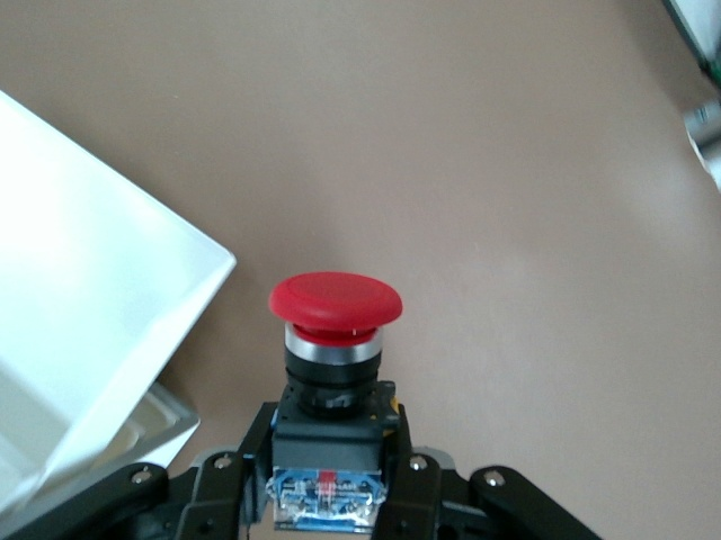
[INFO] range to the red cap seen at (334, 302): 12.6 centimeters
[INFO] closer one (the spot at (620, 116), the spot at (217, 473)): the spot at (217, 473)
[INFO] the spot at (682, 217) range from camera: 41.8 centimeters
